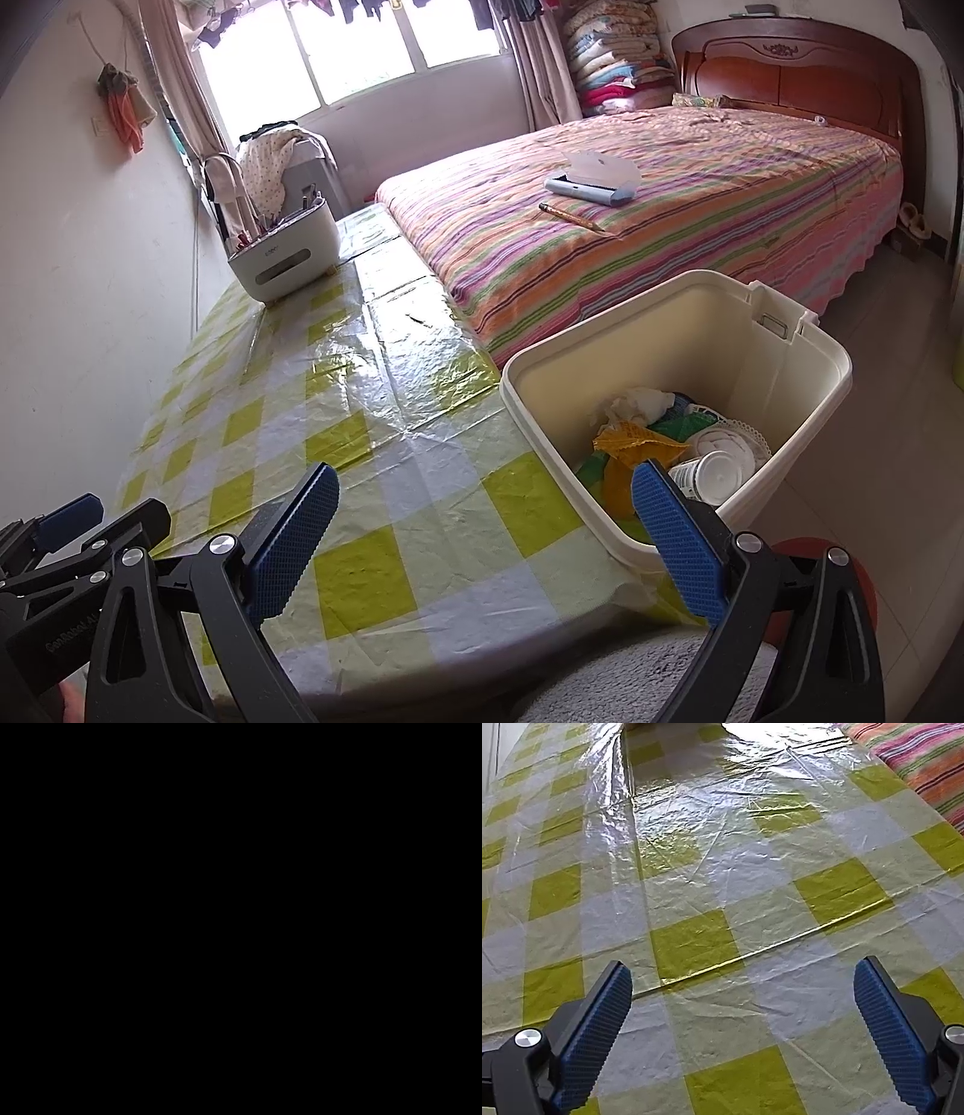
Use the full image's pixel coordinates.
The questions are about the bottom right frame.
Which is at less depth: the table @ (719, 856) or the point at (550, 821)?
table @ (719, 856)
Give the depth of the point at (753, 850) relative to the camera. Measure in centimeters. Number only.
30
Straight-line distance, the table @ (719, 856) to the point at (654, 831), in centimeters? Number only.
8
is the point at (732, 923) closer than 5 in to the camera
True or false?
false
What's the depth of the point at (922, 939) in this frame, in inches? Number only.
9
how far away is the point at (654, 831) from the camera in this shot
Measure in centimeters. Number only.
35
